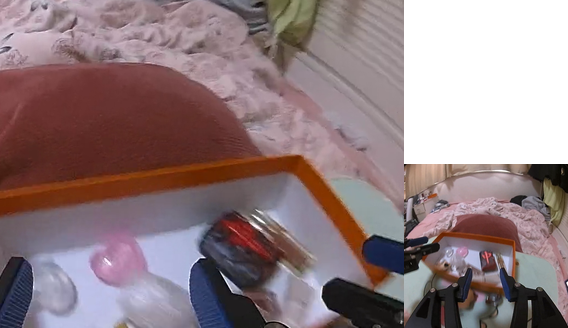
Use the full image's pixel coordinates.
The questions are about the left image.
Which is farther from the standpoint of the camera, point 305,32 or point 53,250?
point 305,32

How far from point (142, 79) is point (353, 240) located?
0.24 m

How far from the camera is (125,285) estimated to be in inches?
8.41

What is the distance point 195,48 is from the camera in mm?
765

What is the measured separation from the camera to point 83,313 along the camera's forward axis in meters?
0.19

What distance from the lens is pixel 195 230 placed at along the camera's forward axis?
0.27 metres

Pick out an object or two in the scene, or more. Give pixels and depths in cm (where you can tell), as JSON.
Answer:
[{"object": "dark red pillow", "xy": [79, 120], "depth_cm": 26.0}, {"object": "rumpled quilt", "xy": [12, 32]}, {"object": "orange box", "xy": [324, 186], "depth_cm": 25.5}]

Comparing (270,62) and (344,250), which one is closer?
(344,250)

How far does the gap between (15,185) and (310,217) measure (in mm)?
244

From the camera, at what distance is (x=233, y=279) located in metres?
0.23

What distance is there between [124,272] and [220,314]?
14.6 cm

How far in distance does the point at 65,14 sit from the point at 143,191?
2.239ft

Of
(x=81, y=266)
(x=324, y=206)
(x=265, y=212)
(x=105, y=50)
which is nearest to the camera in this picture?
(x=81, y=266)

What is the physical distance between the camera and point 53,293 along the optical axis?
0.624 ft

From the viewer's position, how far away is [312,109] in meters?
0.88

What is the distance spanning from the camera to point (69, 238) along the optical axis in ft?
0.68

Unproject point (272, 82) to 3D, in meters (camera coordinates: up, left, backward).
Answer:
(0.199, -0.179, -0.807)

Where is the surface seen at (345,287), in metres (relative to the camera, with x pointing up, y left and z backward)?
(-0.058, -0.075, -0.151)
